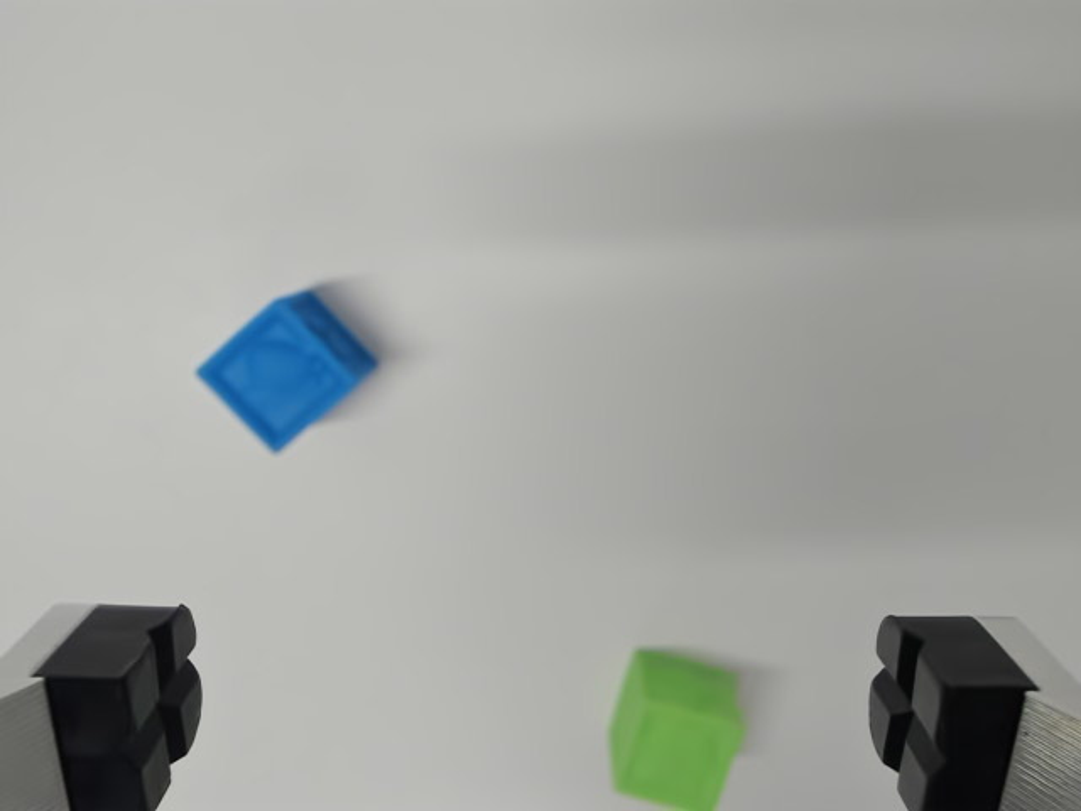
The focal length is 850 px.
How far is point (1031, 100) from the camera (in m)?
0.420
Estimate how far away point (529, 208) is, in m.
0.436
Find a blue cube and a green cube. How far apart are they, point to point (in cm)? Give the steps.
Blue cube: at (284, 370), depth: about 40.6 cm
Green cube: at (676, 732), depth: about 43.4 cm
Gap in the image plane: about 26.2 cm
Depth gap = 43.4 - 40.6 = 2.8 cm
Distance = sqrt(gap in the image plane^2 + depth gap^2) = sqrt(26.2^2 + 2.8^2) = 26.3 cm
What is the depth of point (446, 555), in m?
0.475
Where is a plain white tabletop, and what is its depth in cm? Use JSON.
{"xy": [710, 337], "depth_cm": 44.7}
